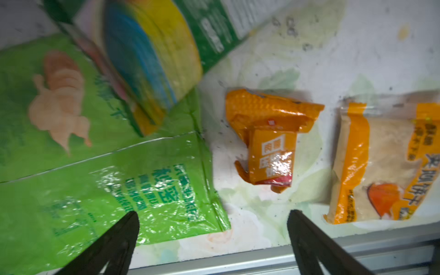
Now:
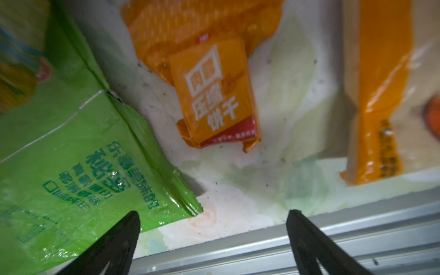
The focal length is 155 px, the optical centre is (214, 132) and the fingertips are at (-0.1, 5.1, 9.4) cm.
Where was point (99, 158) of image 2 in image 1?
[164, 173]
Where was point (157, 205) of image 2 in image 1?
[195, 219]
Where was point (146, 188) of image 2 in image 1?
[191, 203]
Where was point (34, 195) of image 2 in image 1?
[95, 193]
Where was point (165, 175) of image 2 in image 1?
[211, 196]
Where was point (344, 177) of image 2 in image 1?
[326, 218]
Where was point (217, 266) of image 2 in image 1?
out of view
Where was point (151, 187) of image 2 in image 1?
[195, 203]
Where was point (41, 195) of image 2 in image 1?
[101, 194]
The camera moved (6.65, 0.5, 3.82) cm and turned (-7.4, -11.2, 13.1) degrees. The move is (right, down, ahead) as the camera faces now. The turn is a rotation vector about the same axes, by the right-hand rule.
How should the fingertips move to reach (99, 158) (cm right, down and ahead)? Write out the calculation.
Same point in image 1: (164, 173)
Lens distortion: small
Without the rotation = (164, 173) rotated by (7.4, 11.2, -13.1) degrees = (204, 157)
Disparity in x = 204 - 99 = 105 px
Pixels from centre = 204 - 214 = -10 px
Depth = (focal length * move right - pixels from centre * move ahead) / disparity = (155 * 6.65 - (-10) * 3.82) / 105 = (1030.75 - (-38.2)) / 105 = 1068.95 / 105 = 10.2 cm
Right of the camera = (x - centre x) * depth / focal length = (99 - 214) * 10.2 / 155 = -7.6 cm
Down from the camera = (y - centre y) * depth / focal length = (158 - 132) * 10.2 / 155 = 1.7 cm
Offset = (right, down, depth) - fingertips = (-7.6, 1.7, 10.2) - (-0.1, 5.1, 9.4) = (-7.5, -3.4, 0.8) cm
Between the fingers? no
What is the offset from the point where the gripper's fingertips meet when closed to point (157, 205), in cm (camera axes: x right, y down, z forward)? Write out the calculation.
Same point in image 1: (195, 219)
Lens distortion: small
Without the rotation = (195, 219) rotated by (7.4, 11.2, -13.1) degrees = (242, 193)
Disparity in x = 242 - 157 = 85 px
Pixels from centre = 242 - 214 = 28 px
Depth = (focal length * move right - pixels from centre * move ahead) / disparity = (155 * 6.65 - 28 * 3.82) / 85 = (1030.75 - 106.96) / 85 = 923.79 / 85 = 10.9 cm
Right of the camera ~ -4.0 cm
Down from the camera ~ 4.8 cm
Offset = (right, down, depth) - fingertips = (-4.0, 4.8, 10.9) - (-0.1, 5.1, 9.4) = (-3.9, -0.3, 1.5) cm
Between the fingers? maybe
